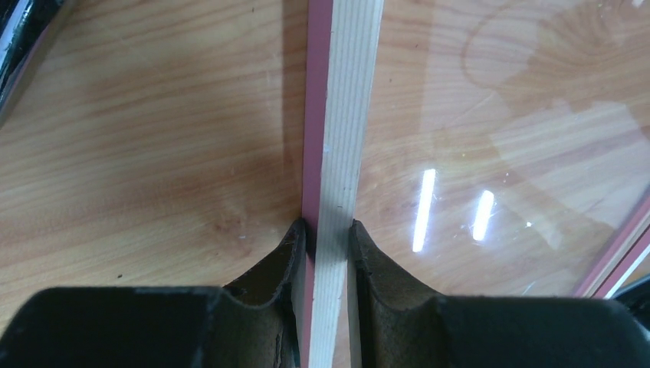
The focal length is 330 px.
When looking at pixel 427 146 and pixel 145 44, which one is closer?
pixel 145 44

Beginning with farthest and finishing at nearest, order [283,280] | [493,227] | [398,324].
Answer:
[493,227]
[283,280]
[398,324]

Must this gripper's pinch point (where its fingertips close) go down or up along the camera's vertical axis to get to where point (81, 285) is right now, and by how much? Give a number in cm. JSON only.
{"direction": "down", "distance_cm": 2.0}

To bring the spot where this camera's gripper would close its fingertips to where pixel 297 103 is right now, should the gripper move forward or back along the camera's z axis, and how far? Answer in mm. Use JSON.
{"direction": "back", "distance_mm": 30}

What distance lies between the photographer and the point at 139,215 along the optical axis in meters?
0.118

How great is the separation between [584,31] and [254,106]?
0.518 feet

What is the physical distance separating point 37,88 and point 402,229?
0.160 metres

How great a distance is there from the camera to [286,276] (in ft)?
0.277

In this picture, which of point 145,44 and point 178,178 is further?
point 178,178

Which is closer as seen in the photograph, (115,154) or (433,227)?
(115,154)

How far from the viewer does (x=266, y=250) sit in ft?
0.498

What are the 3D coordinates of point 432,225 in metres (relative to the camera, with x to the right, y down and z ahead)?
(0.059, 0.023, 0.192)

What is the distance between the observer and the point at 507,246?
9.60 inches

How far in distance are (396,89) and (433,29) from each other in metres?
0.025

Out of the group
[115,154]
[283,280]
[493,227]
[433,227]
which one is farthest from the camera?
[493,227]

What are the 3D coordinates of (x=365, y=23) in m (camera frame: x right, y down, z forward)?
(0.010, -0.050, 0.101)

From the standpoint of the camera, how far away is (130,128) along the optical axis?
0.334 feet

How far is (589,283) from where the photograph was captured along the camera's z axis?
1.220ft

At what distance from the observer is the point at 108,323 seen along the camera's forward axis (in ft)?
0.105

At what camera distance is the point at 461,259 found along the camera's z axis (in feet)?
0.744

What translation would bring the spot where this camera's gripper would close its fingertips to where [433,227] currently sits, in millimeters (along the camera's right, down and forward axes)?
(61, 6, 44)

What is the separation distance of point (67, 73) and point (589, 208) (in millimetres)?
333

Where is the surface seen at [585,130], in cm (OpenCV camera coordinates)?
(15.7, -3.5, 20.1)

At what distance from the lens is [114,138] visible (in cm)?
10.1

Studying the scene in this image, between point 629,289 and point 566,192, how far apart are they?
14.04 inches

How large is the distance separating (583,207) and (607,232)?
3.16 inches

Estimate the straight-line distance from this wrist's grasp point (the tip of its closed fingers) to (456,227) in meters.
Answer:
0.095
